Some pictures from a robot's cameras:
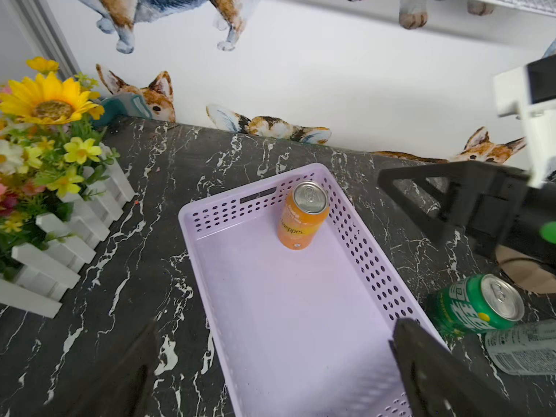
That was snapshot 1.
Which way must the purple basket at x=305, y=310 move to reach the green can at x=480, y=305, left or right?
right
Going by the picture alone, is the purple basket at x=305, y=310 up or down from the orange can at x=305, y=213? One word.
down
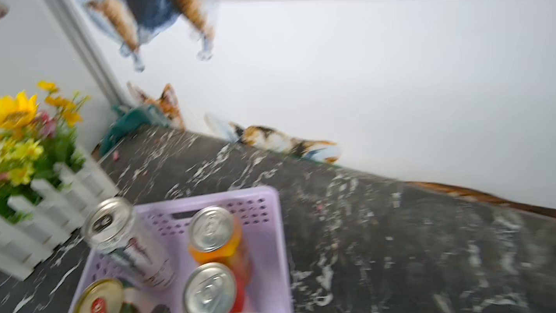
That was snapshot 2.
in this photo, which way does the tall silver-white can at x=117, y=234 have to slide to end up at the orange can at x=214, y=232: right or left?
right
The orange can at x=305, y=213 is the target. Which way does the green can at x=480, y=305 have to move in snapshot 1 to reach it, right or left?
left
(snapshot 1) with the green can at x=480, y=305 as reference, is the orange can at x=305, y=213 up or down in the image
up
